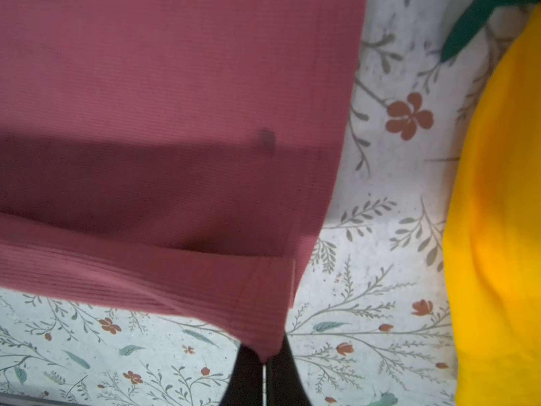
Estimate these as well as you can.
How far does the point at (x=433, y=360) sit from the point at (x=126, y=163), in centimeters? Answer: 21.8 centimeters
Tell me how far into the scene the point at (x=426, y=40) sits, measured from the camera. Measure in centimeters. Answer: 9.0 centimeters
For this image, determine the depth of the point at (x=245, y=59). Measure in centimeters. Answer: 9.3 centimeters
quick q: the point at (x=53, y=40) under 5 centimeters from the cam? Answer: no
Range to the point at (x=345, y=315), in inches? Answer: 5.9 inches
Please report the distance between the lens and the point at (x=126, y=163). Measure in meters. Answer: 0.113 meters
